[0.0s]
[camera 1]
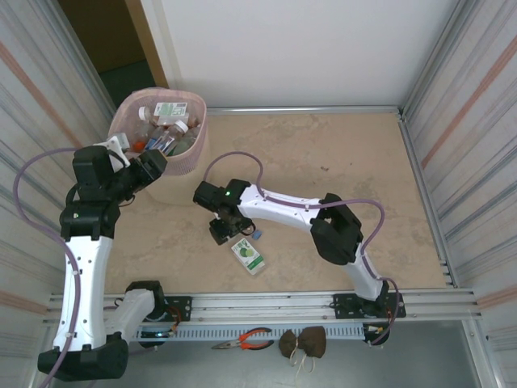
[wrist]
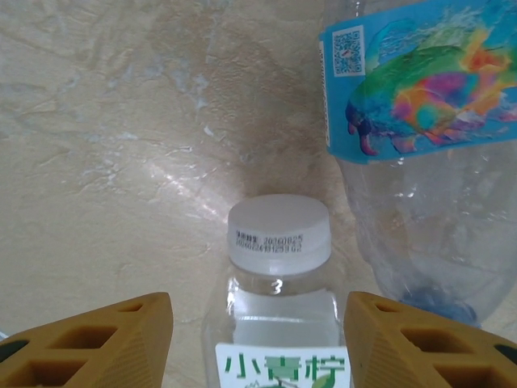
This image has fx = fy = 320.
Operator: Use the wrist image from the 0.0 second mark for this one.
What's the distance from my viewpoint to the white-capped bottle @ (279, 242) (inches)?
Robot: Roughly 4.3 inches.
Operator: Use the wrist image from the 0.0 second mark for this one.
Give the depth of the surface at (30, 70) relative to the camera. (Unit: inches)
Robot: About 5.5 inches from the camera.
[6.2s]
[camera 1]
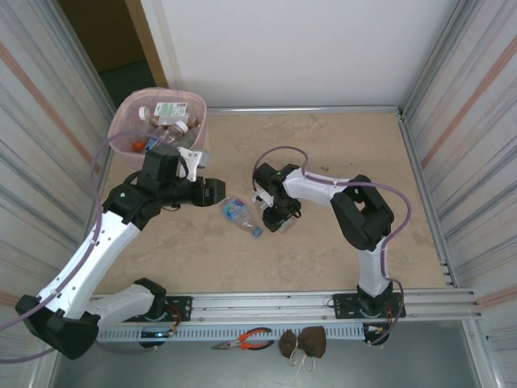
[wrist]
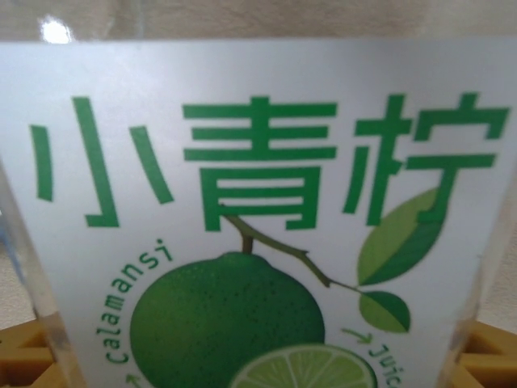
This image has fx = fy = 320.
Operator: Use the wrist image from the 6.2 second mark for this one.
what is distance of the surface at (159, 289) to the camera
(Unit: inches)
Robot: Looks like 1.9 inches.
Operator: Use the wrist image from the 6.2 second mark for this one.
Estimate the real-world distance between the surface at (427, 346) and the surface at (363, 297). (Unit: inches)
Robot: Best guess: 0.6 inches.
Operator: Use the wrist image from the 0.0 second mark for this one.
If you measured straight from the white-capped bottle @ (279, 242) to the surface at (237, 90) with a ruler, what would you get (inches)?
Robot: approx 2.6 inches
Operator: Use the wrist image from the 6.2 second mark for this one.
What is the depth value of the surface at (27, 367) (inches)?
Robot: 2.3 inches, roughly.
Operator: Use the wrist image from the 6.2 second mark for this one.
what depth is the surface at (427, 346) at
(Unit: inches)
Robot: Close to 2.0 inches.
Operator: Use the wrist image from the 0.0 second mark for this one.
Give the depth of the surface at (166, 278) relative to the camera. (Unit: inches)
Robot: About 6.6 inches from the camera.
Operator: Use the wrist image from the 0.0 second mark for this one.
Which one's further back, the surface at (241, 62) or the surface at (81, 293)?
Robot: The surface at (81, 293), it's more distant.
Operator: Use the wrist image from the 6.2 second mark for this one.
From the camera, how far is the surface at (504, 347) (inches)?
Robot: Around 2.4 inches.
